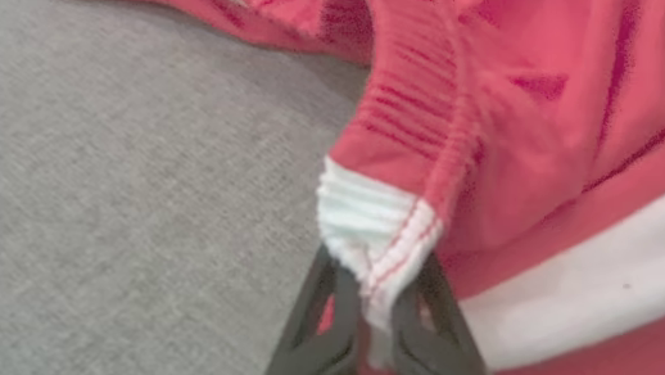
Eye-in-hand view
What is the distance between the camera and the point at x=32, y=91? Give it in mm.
Its depth is about 192 mm.
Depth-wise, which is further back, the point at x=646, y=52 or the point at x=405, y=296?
Looks like the point at x=646, y=52.
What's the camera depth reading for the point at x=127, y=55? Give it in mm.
It's roughly 198 mm from the lens.
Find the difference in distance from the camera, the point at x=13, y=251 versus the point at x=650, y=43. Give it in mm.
24 mm behind.
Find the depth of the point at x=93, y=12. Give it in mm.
221 mm or so.
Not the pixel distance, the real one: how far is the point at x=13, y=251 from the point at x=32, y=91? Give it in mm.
~62 mm
